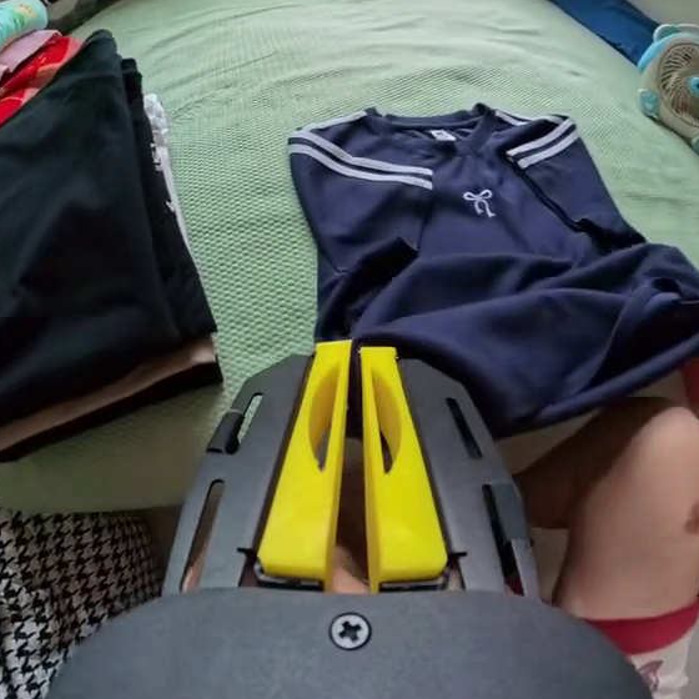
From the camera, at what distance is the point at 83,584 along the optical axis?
0.43m

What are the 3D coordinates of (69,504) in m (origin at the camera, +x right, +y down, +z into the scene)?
(-0.356, 0.190, 0.332)

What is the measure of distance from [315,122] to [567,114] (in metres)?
0.53

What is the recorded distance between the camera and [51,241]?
0.763 feet

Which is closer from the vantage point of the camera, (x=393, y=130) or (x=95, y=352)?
(x=95, y=352)

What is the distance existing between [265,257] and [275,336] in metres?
0.10

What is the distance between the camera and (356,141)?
467 mm

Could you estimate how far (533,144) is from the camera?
46.6 centimetres

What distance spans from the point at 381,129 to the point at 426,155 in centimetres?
8.2

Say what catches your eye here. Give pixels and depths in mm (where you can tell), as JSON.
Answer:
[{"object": "small fan", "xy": [692, 85]}, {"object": "green bed", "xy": [277, 70], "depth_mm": 537}, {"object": "blue t-shirt", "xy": [489, 257]}]

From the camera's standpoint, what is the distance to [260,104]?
494 millimetres

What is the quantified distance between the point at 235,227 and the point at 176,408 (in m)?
0.23

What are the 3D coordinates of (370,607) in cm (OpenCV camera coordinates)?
(0.3, 4.3, 4.9)

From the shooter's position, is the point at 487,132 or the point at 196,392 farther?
the point at 487,132

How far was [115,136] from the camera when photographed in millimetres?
269

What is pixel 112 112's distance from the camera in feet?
0.88

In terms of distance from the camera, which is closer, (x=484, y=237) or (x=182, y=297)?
(x=182, y=297)

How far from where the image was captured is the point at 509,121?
0.49 metres
